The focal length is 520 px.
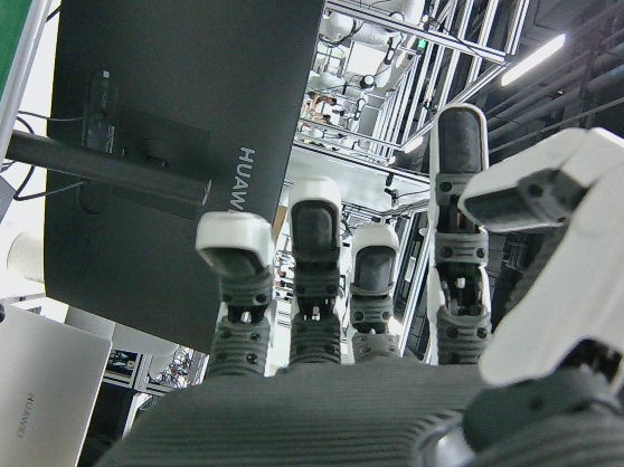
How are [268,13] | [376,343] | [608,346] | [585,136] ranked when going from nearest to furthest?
[608,346], [585,136], [376,343], [268,13]

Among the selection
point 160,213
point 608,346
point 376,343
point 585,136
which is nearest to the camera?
point 608,346

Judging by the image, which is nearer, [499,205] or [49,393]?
[499,205]

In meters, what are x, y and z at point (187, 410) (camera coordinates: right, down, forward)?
(-0.023, 0.033, 0.097)

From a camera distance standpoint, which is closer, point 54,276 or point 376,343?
point 376,343

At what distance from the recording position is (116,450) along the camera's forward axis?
0.092 metres

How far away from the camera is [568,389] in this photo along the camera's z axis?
7.1 cm

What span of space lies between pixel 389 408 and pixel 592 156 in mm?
60

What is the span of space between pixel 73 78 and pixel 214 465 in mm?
677

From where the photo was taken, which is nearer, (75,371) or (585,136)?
(585,136)

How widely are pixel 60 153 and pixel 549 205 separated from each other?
0.611m

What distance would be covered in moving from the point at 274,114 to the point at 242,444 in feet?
1.858

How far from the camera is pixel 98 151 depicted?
2.061 feet

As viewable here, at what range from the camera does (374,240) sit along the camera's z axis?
0.656 ft

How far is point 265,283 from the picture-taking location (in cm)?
17.6

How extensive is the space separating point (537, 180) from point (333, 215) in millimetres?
87

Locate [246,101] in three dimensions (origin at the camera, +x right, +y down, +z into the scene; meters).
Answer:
(-0.078, -0.159, 0.626)

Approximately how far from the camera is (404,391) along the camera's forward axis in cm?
9.7

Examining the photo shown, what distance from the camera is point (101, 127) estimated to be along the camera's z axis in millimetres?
657

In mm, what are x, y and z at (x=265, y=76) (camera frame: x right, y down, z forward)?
(-55, -186, 616)

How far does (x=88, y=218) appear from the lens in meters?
0.733

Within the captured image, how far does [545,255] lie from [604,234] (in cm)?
1.1

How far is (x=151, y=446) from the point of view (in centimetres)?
9.1
